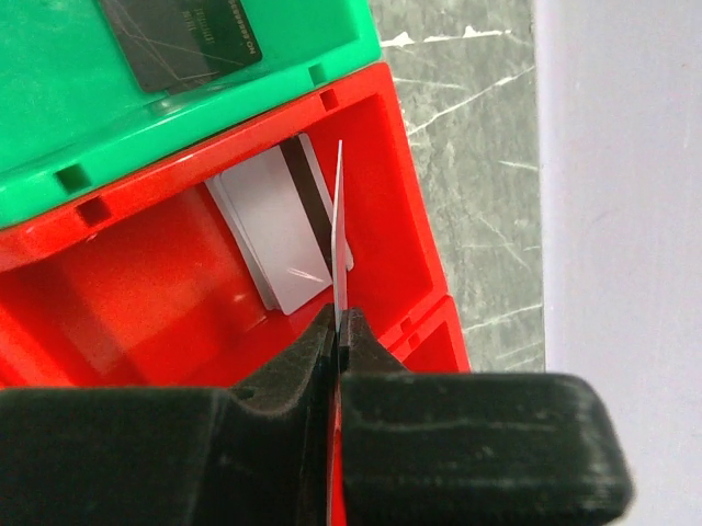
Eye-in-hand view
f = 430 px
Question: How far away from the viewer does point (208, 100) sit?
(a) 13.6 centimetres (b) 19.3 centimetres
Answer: (a)

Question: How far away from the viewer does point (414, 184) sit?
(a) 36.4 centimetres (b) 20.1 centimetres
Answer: (b)

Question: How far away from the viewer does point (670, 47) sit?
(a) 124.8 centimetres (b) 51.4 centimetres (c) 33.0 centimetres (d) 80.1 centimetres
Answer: (c)

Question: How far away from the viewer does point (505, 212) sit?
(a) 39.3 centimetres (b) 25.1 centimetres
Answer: (a)

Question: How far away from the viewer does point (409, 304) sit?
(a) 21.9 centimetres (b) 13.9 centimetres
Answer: (a)

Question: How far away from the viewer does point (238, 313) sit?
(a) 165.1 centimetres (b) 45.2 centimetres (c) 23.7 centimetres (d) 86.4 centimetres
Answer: (c)

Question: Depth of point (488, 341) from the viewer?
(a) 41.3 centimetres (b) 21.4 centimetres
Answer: (a)

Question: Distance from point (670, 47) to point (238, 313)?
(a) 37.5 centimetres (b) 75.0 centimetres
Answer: (a)

